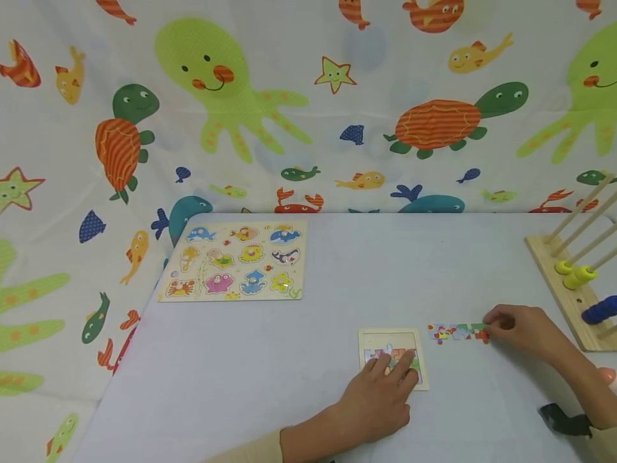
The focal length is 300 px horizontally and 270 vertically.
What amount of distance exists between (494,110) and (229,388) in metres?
0.684

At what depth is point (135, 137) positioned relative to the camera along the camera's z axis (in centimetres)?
58.1

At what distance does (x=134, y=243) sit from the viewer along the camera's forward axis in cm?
58.5

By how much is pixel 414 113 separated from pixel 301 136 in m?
0.209

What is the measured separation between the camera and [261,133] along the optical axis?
22.85 inches

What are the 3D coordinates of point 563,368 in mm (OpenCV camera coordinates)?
(361, 216, 396)

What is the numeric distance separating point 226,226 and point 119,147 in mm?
276

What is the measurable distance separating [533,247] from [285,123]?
0.580m

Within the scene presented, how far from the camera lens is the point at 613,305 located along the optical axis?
17.11 inches

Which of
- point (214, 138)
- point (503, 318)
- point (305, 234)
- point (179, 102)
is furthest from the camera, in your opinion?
point (305, 234)

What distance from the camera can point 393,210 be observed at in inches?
28.76

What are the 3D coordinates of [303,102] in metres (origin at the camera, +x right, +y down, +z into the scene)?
(-0.007, -0.242, 0.512)

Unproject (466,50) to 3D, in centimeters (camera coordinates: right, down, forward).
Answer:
(22.9, -29.1, 41.9)

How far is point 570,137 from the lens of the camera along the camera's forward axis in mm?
508

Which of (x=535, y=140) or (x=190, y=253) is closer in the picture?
(x=535, y=140)

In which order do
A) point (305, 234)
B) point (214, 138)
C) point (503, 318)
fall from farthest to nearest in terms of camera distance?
point (305, 234), point (214, 138), point (503, 318)

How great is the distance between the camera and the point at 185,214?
2.519 feet

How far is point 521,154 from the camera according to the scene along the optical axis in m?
0.554

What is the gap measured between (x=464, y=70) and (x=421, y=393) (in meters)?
0.564

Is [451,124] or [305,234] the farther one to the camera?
[305,234]

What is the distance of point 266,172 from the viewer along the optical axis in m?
0.670

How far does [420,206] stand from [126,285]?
63.8cm

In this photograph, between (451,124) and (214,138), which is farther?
(214,138)
